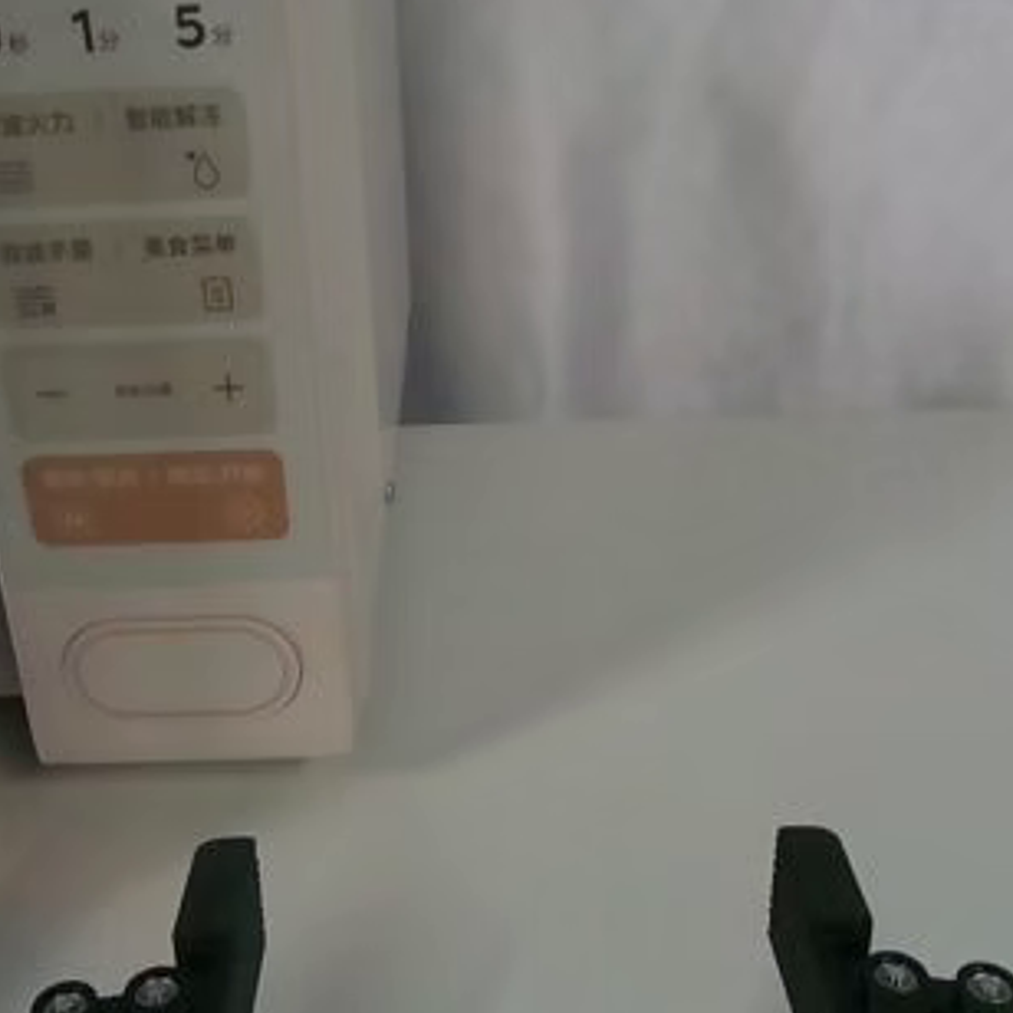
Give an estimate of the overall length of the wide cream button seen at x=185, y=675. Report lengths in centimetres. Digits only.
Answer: 5.7
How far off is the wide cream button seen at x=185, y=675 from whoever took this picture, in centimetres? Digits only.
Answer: 31.0
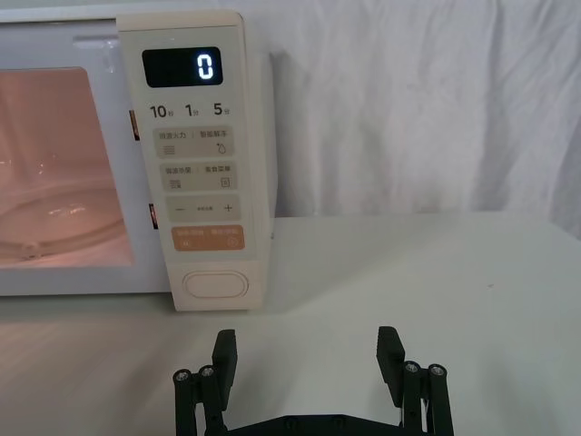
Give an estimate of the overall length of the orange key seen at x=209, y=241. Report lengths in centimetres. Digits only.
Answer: 5.8
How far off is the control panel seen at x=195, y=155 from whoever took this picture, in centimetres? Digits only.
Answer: 26.2
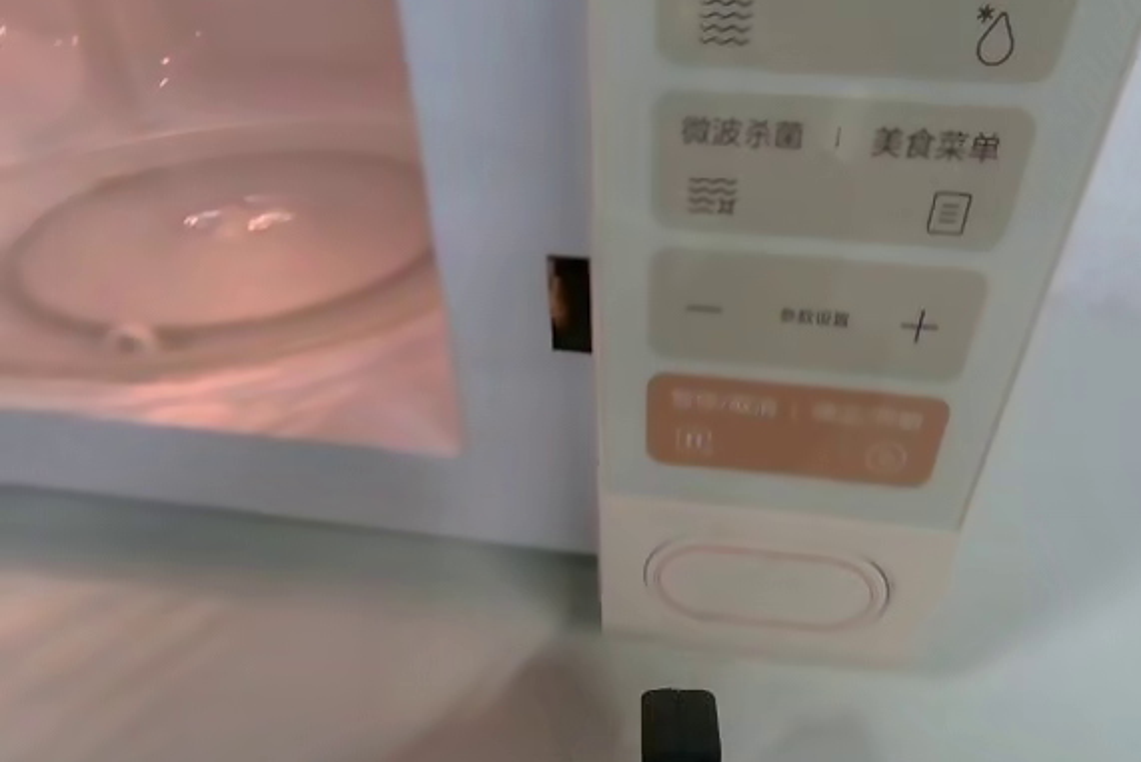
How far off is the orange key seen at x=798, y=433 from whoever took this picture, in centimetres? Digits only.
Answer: 15.7
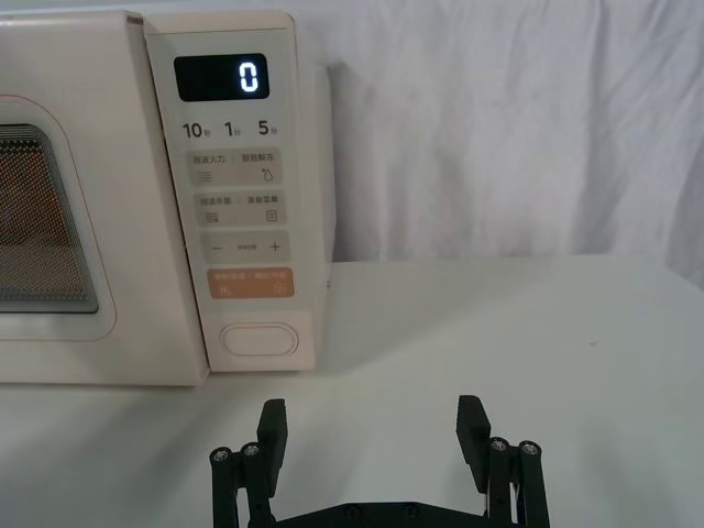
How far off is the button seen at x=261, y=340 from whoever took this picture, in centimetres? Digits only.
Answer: 31.4
